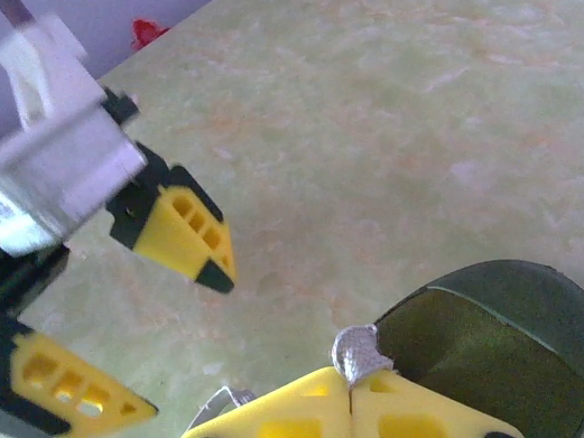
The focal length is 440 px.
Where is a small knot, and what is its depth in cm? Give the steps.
Position in the image: (357, 359)
Edges: (346, 328), (368, 374)
Span in the image = sqrt((368 - 346)^2 + (374 - 328)^2) = 51 px
Real span: about 1.0 cm
Depth = focal length * real span / span in the image = 440 * 1.0 / 51 = 8.6 cm
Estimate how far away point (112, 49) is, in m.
0.64
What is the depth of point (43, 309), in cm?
36.5
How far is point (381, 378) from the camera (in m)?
0.08
